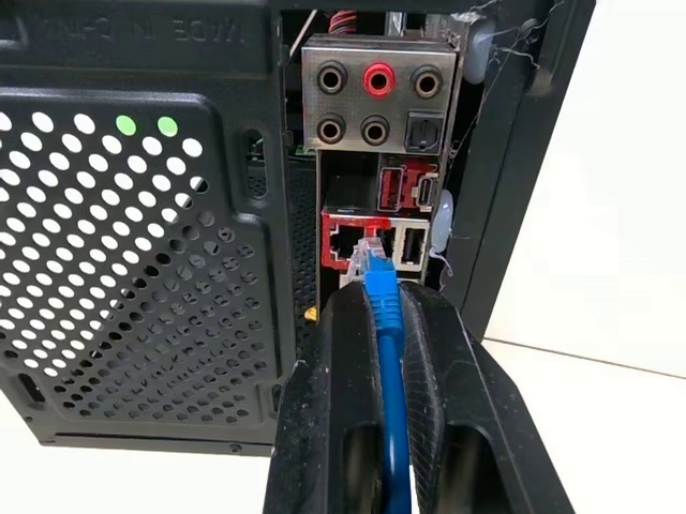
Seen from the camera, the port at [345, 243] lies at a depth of 0.136 meters.
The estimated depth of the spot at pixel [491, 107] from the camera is 0.108 meters.
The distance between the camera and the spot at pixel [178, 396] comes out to 0.180 meters.
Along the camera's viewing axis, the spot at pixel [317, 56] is 0.102 meters out.
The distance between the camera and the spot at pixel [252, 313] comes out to 0.151 meters.
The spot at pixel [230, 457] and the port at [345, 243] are 0.132 meters apart.
